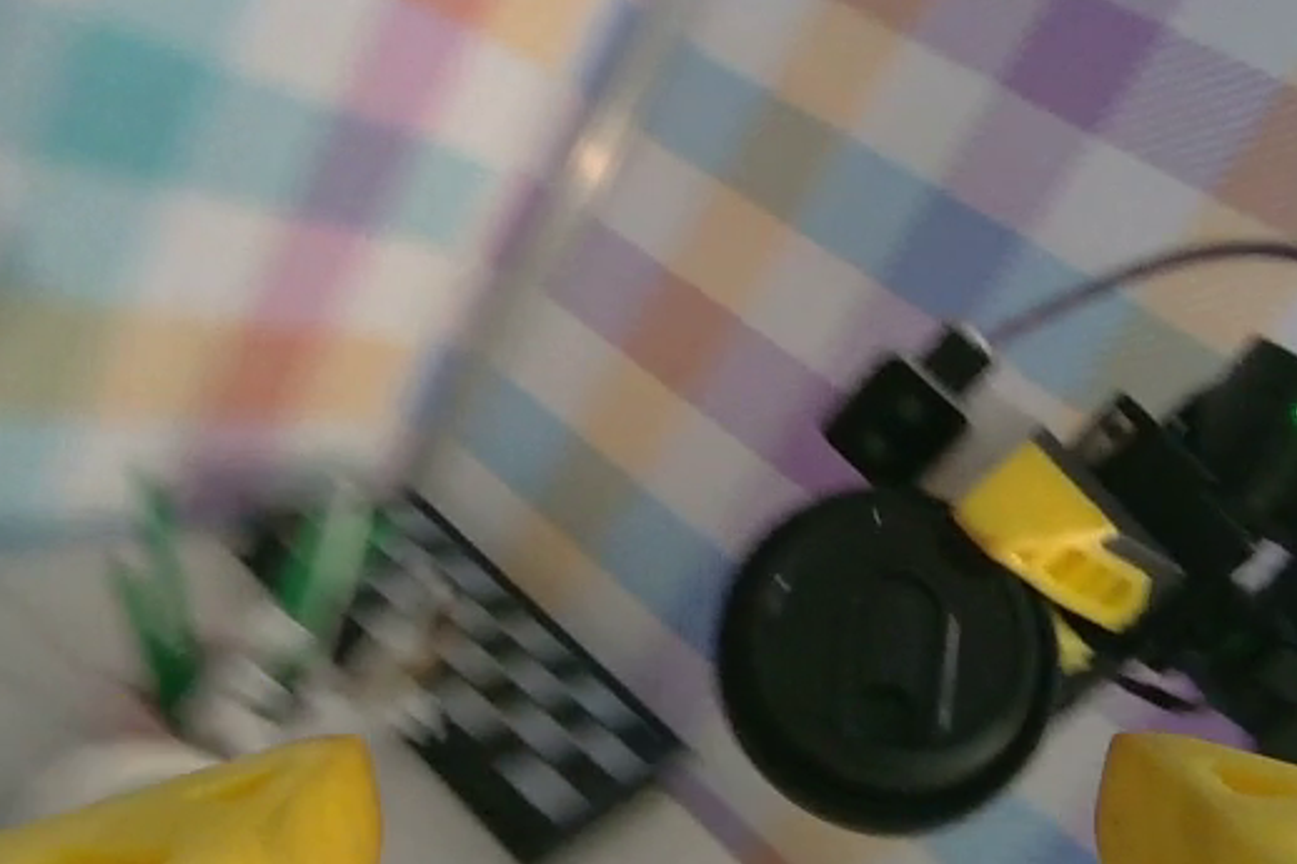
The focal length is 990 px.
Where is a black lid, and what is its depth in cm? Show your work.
Pixel: (887, 662)
Opposite edges: (760, 547), (1002, 783)
Apparent size = √((1002 − 760)² + (783 − 547)²) = 338 px
True size ≈ 7.9 cm
Depth = focal length × true size ÷ apparent size = 990 × 7.9 ÷ 338 = 23.1 cm
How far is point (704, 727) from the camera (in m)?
0.863
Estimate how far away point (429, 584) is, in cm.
78.3
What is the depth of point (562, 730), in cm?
71.1
